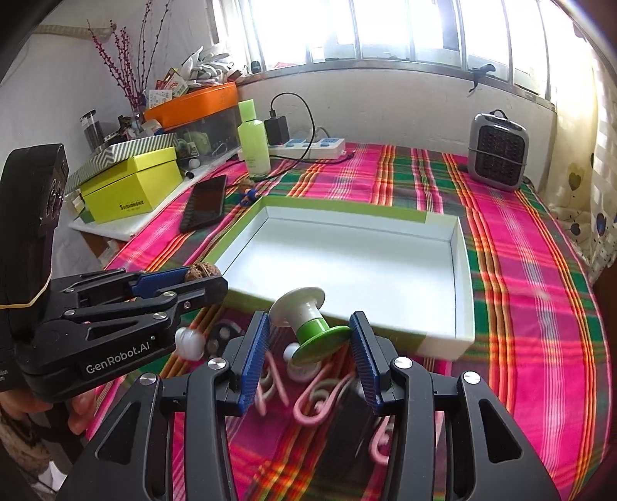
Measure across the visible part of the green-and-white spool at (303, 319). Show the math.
Physical size ≈ 3.8 cm
Opposite edges: (285, 293), (328, 356)
Apparent size = √((328 - 285)² + (356 - 293)²) = 76 px
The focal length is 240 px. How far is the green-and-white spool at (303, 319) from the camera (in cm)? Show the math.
Depth = focal length × physical size / apparent size = 240 × 3.8 / 76 = 12.0 cm
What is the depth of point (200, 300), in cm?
13.4
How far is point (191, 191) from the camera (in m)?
0.416
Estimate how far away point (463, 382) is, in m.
0.060
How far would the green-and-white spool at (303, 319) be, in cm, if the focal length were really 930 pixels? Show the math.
Depth = focal length × physical size / apparent size = 930 × 3.8 / 76 = 46.5 cm
